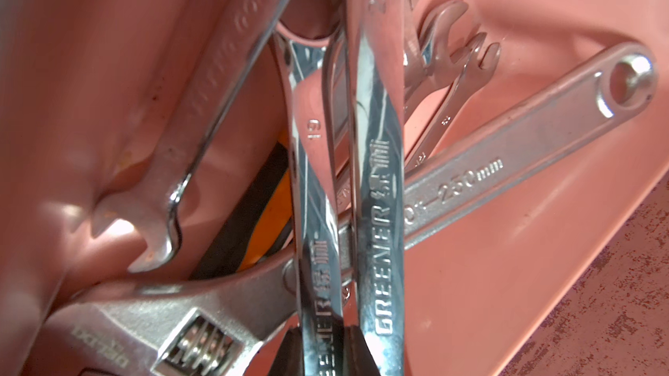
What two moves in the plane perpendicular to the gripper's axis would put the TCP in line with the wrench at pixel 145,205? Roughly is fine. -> Go 6 cm to the left and 4 cm up.
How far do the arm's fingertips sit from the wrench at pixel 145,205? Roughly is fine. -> About 7 cm from the wrench at pixel 145,205.
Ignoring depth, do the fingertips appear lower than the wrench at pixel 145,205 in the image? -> Yes.
